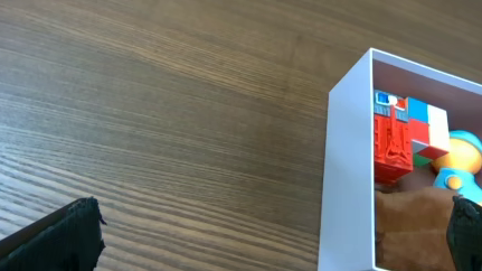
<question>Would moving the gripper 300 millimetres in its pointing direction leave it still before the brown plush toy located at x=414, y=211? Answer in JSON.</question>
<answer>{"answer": false}</answer>
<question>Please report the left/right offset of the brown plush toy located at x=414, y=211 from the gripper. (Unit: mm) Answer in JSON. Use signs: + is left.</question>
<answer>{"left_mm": -119}</answer>
